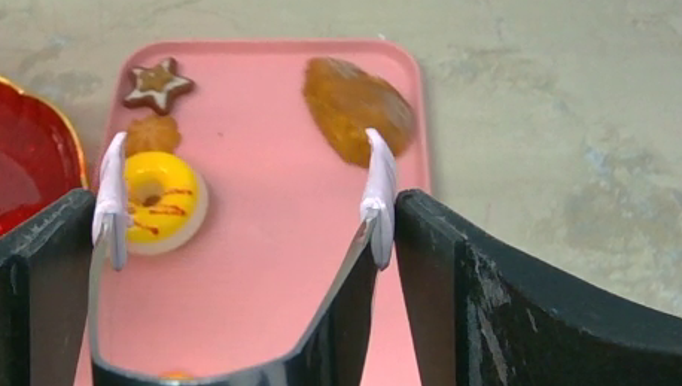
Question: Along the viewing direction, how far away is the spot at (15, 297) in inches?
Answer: about 3.7 inches

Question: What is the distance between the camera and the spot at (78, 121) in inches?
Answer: about 17.8 inches

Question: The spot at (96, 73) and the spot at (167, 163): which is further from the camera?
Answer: the spot at (96, 73)

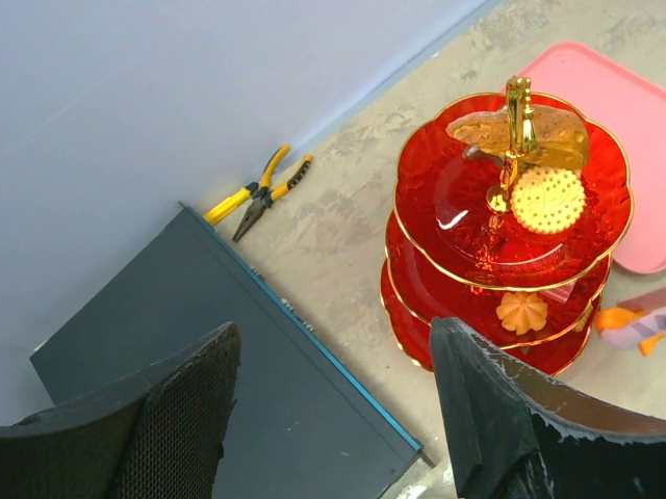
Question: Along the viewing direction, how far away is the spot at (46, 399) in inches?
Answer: about 23.1 inches

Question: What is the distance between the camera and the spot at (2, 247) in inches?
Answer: about 21.7 inches

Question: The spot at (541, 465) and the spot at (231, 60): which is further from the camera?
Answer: the spot at (231, 60)

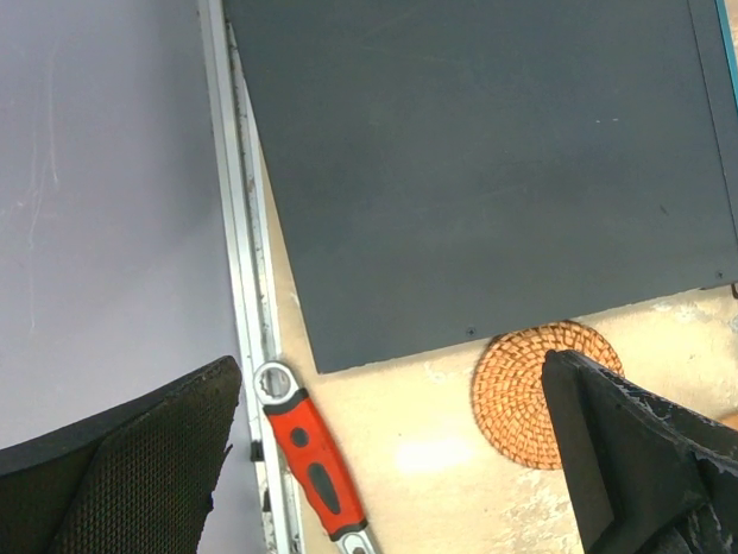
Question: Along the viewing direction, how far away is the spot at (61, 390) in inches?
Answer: about 10.0 inches

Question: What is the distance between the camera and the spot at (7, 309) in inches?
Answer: about 9.1 inches

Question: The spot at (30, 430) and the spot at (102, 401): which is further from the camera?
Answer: the spot at (102, 401)

